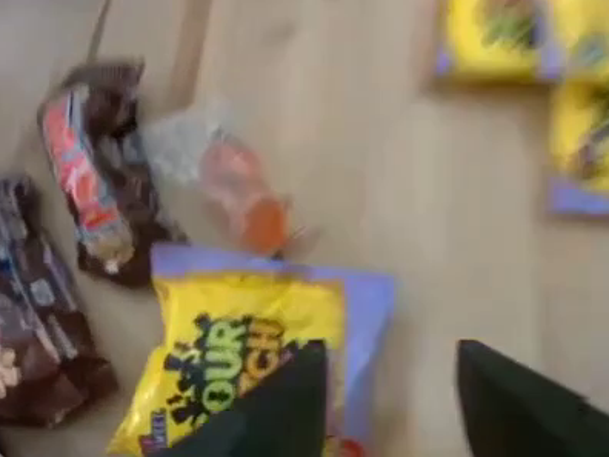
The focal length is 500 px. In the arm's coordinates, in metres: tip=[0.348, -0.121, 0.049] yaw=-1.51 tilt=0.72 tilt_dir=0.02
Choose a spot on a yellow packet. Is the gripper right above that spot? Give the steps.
Yellow packet: at (237, 354)
Where the gripper would land: (374, 395)
Error right in the image ≈ -0.041 m
Error up in the image ≈ 0.010 m
Image right, in the arm's axes = (cos(yaw), sin(yaw)) = (cos(-1.51), sin(-1.51)) = (0.061, -0.998)
Image up, in the arm's axes = (-sin(yaw), cos(yaw)) = (0.998, 0.061)
Move = error right × image right + error up × image up = -0.041 × (0.061, -0.998) + 0.010 × (0.998, 0.061) = (0.007, 0.042) m
Goal = tip + move = (0.348, -0.121) + (0.007, 0.042) = (0.355, -0.079) m
Length of the move = √(0.007² + 0.042²) = 0.043 m
Lined up (within 0.02 m)? 0.043 ≥ 0.02, so no
